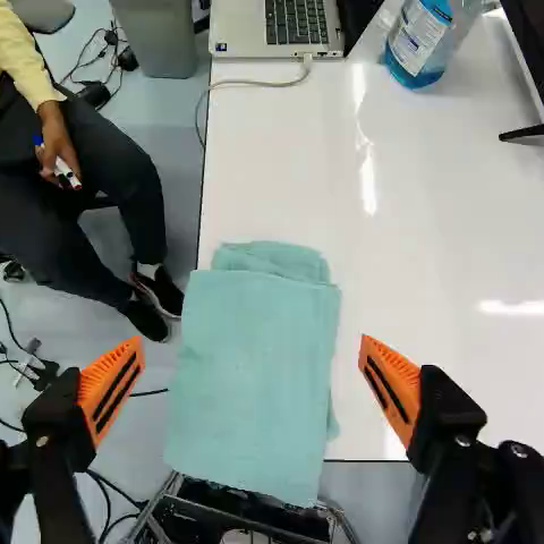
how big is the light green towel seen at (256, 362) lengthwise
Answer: about 27.5 cm
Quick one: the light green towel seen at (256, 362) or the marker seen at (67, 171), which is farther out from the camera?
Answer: the marker
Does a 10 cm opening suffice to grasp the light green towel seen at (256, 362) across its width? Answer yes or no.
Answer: no
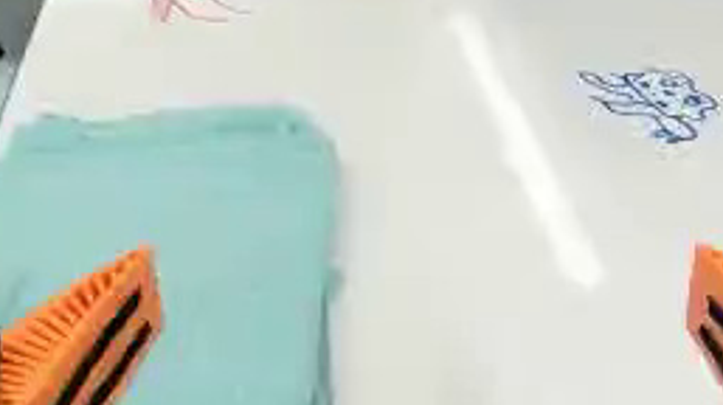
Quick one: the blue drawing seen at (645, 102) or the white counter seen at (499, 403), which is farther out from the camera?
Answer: the blue drawing
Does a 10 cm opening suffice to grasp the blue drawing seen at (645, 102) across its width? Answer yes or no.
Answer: yes
